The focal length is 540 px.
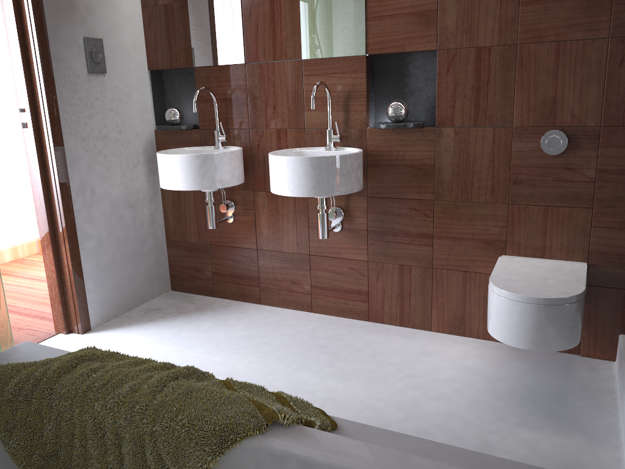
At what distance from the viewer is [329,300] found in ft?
9.12

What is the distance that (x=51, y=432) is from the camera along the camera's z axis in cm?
118

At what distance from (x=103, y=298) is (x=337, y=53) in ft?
5.54

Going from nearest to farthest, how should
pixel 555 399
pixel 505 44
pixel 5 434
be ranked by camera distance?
pixel 5 434 < pixel 555 399 < pixel 505 44

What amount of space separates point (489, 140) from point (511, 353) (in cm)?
91

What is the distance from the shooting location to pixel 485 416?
1.89 metres

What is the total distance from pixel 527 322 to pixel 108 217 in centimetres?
205

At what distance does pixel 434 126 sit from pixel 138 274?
1.76 metres

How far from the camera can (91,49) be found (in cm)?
259

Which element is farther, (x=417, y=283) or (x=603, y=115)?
(x=417, y=283)

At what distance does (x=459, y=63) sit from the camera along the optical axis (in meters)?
2.23

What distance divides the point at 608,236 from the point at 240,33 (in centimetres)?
188

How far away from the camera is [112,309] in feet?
9.35

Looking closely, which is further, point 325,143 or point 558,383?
point 325,143

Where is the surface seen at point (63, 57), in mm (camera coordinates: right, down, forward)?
(-1135, -804, 2464)

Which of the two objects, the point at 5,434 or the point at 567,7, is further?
the point at 567,7

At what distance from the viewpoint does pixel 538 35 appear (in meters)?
2.08

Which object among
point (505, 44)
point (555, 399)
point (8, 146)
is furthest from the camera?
point (8, 146)

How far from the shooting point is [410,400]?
200 centimetres

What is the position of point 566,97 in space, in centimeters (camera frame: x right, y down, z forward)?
(98, -53, 208)

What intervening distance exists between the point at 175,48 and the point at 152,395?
7.16 feet

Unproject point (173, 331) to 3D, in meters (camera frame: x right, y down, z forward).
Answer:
(-0.69, 0.48, 2.68)

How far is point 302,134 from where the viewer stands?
2.62 meters
